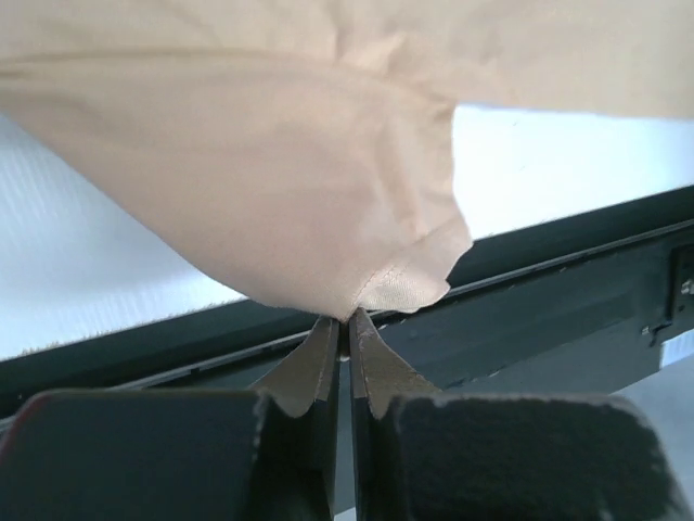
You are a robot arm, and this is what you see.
(1) Find the depth of point (x=628, y=502). (Unit: centimeters)
Solution: 2.8 cm
(2) In this picture, how far from the camera is point (x=603, y=274)? (Unit: centimeters)
Solution: 32.6 cm
(3) Tell me the distance from the viewpoint to point (x=573, y=182). (Unit: centimeters)
Solution: 29.2 cm
(4) Give me the range from the camera to point (x=197, y=319). (Unit: centimeters)
Solution: 23.0 cm
(5) In three-dimensional space, how far apart are point (x=573, y=182) and point (x=197, y=319)? (Unit: centimeters)
Solution: 26.1 cm
(6) I want to know how far point (x=124, y=499) is from the camera. (Unit: centimeters)
Solution: 2.9 cm
(7) Estimate depth: point (x=133, y=51). (Unit: centimeters)
Solution: 18.1 cm
